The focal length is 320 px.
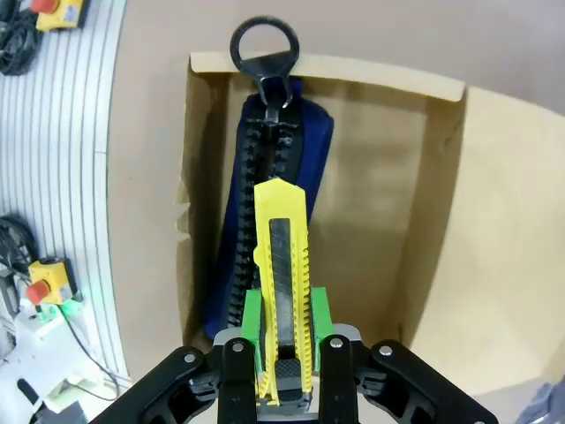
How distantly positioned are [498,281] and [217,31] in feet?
1.033

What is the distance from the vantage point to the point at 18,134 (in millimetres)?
473

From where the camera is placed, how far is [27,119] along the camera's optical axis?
1.512ft

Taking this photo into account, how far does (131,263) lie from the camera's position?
336 millimetres

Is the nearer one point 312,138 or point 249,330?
point 249,330

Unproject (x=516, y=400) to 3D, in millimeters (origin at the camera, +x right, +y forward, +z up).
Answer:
(340, 319, -263)

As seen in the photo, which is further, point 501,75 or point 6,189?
point 6,189

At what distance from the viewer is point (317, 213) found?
0.291 metres

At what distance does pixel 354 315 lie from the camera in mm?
313

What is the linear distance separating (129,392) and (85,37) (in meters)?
0.562

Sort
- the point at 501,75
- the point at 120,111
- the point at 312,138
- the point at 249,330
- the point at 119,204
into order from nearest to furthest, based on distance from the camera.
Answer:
the point at 249,330, the point at 312,138, the point at 501,75, the point at 120,111, the point at 119,204

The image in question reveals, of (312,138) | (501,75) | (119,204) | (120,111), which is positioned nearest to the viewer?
(312,138)

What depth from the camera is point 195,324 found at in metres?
0.266

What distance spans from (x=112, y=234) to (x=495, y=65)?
1.430 ft

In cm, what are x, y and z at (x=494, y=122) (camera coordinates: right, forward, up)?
(13.6, 16.8, 6.2)

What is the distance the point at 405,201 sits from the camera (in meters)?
0.277

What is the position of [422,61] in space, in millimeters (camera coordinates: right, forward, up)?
(123, 240, 139)

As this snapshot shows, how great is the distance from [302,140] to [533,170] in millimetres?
160

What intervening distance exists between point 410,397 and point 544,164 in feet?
0.606

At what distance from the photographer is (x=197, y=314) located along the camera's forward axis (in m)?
0.269

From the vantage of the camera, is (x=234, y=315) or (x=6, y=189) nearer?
(x=234, y=315)

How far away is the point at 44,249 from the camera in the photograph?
526mm

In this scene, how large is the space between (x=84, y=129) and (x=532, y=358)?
0.668 m
